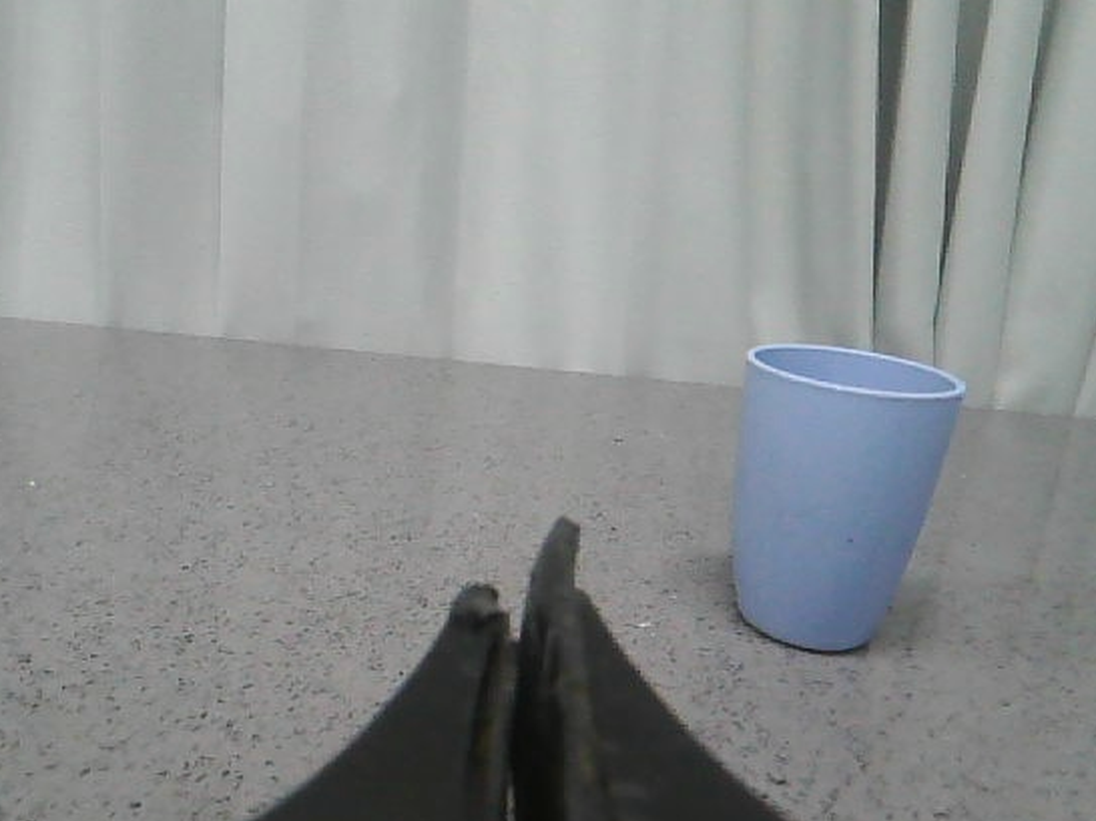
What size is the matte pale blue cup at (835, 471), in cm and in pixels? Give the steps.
True size ≈ 12.1 cm
Edges: (798, 644), (861, 352)
Size in pixels = sqrt((861 - 798)^2 + (644 - 352)^2) = 299 px
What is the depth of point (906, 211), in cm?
76.1
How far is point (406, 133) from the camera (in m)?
0.739
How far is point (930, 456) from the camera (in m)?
0.346
